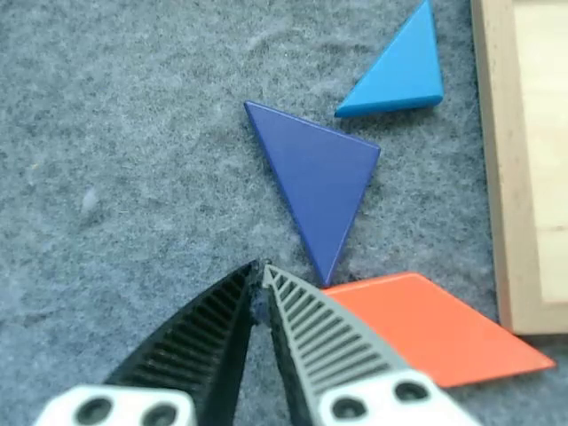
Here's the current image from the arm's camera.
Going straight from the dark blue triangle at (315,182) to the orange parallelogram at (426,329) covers 0.055 m.
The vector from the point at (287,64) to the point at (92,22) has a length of 0.074 m.
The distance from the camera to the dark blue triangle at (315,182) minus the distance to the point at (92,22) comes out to -0.020 m.
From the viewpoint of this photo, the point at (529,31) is 0.130 m away.
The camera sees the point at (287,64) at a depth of 0.139 m.
